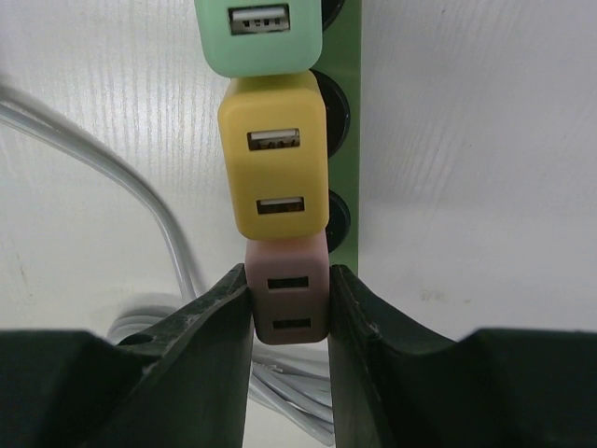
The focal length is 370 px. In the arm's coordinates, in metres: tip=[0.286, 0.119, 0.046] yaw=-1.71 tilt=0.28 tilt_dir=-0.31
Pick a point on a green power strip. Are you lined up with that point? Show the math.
Green power strip: at (339, 63)
Going straight down, the gripper lands at: (289, 266)
Offset right in the image: about 0.018 m
Offset up in the image: about 0.075 m
Image right, in the arm's axes = (cos(yaw), sin(yaw)) = (cos(-1.71), sin(-1.71)) = (-0.139, -0.990)
Image up, in the arm's axes = (-sin(yaw), cos(yaw)) = (0.990, -0.139)
Move = offset right * image right + offset up * image up = 0.018 * (-0.139, -0.990) + 0.075 * (0.990, -0.139) = (0.072, -0.028) m
New position = tip + move = (0.286, 0.119) + (0.072, -0.028) = (0.358, 0.091) m
Distance to move = sqrt(0.072^2 + (-0.028)^2) = 0.077 m
Lined up (within 0.02 m)? 0.077 >= 0.02, so no
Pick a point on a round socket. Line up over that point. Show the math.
Round socket: at (334, 98)
Going straight down, the gripper lands at: (289, 266)
Offset right in the image: about 0.016 m
Offset up in the image: about 0.064 m
Image right, in the arm's axes = (cos(yaw), sin(yaw)) = (cos(-1.71), sin(-1.71)) = (-0.139, -0.990)
Image up, in the arm's axes = (-sin(yaw), cos(yaw)) = (0.990, -0.139)
Move = offset right * image right + offset up * image up = 0.016 * (-0.139, -0.990) + 0.064 * (0.990, -0.139) = (0.061, -0.025) m
New position = tip + move = (0.286, 0.119) + (0.061, -0.025) = (0.347, 0.094) m
Distance to move = sqrt(0.061^2 + (-0.025)^2) = 0.066 m
Lined up already (within 0.02 m)? 0.066 >= 0.02, so no
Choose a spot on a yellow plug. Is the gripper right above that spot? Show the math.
Yellow plug: at (272, 116)
Going straight down, the gripper lands at: (289, 266)
Offset right in the image: about -0.005 m
Offset up in the image: about 0.073 m
Image right, in the arm's axes = (cos(yaw), sin(yaw)) = (cos(-1.71), sin(-1.71)) = (-0.139, -0.990)
Image up, in the arm's axes = (-sin(yaw), cos(yaw)) = (0.990, -0.139)
Move = offset right * image right + offset up * image up = -0.005 * (-0.139, -0.990) + 0.073 * (0.990, -0.139) = (0.073, -0.005) m
New position = tip + move = (0.286, 0.119) + (0.073, -0.005) = (0.359, 0.114) m
Distance to move = sqrt(0.073^2 + (-0.005)^2) = 0.073 m
Lined up (within 0.02 m)? 0.073 >= 0.02, so no
